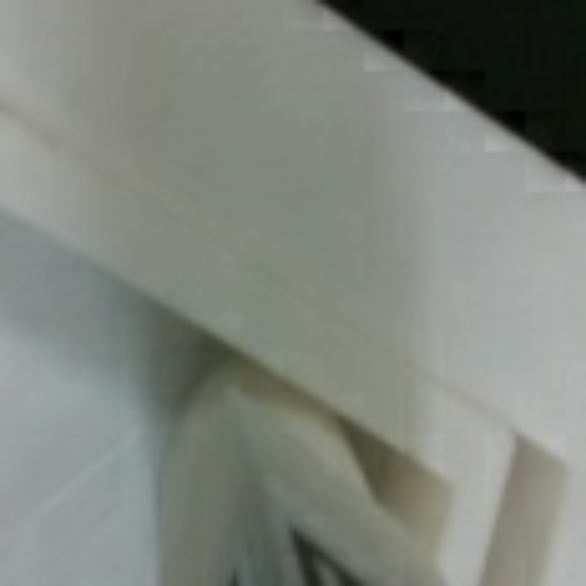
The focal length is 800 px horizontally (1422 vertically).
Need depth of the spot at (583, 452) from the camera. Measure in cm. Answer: About 11.2 centimetres
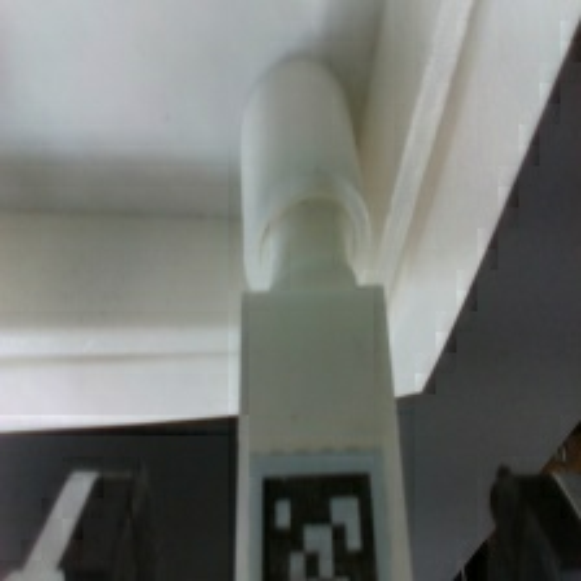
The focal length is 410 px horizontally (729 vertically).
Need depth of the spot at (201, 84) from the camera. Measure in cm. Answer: About 10.9 centimetres
